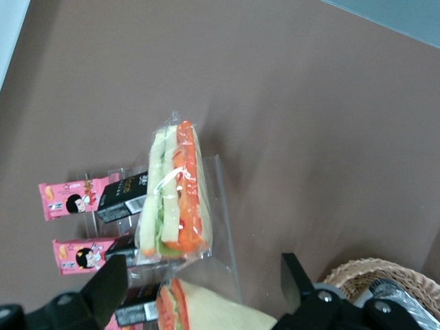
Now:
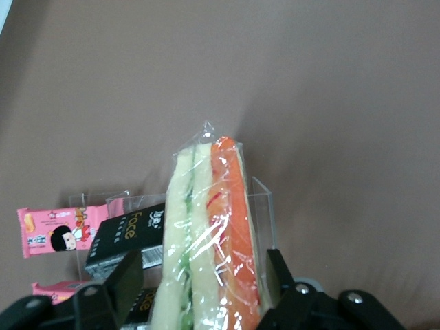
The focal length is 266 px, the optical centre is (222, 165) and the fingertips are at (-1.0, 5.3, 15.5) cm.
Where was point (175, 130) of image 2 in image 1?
[156, 120]
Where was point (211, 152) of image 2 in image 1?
[176, 130]
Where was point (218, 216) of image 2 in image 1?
[178, 163]
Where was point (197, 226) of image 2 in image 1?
[166, 170]
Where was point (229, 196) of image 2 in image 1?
[186, 152]
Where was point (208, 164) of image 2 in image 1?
[175, 137]
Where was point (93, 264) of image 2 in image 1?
[102, 209]
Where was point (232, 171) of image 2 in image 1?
[188, 139]
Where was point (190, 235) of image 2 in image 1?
[162, 175]
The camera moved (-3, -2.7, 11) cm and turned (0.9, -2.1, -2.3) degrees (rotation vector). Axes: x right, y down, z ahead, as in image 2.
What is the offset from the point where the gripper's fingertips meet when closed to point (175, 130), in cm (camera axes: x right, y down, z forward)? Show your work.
In image 1: (156, 120)
Lens distortion: small
With the camera's turn undone = (156, 120) rotated by (-0.9, 2.1, 2.3) degrees = (168, 122)
Shift in y = 122 - 130 = -8 px, too small to triangulate
Estimated depth ≈ 35.1 cm
Right of the camera = (x - centre x) * depth / focal length = (175 - 222) * 35.1 / 266 = -6.2 cm
Down from the camera = (y - centre y) * depth / focal length = (130 - 165) * 35.1 / 266 = -4.6 cm
Offset = (right, down, depth) - fingertips = (-6.2, -4.6, 35.1) - (-1.0, 5.3, 15.5) = (-5.2, -9.9, 19.6) cm
Is that point where the fingertips would close? no
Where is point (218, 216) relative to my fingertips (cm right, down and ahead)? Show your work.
In image 1: (178, 163)
Lens distortion: small
With the camera's turn undone = (178, 163) rotated by (-0.9, 2.1, 2.3) degrees = (188, 166)
Shift in y = 166 - 216 = -50 px
Pixels from centre = 166 - 165 = 1 px
Depth = (focal length * move down - pixels from centre * move ahead) / shift = (266 * (-2.7) - 1 * 11) / (-50) = (-718.2 - 11) / (-50) = -729.2 / (-50) = 14.6 cm
Right of the camera = (x - centre x) * depth / focal length = (218 - 222) * 14.6 / 266 = -0.2 cm
Down from the camera = (y - centre y) * depth / focal length = (216 - 165) * 14.6 / 266 = 2.8 cm
Offset = (right, down, depth) - fingertips = (-0.2, 2.8, 14.6) - (-1.0, 5.3, 15.5) = (0.8, -2.5, -0.9) cm
Is that point where the fingertips would close? no
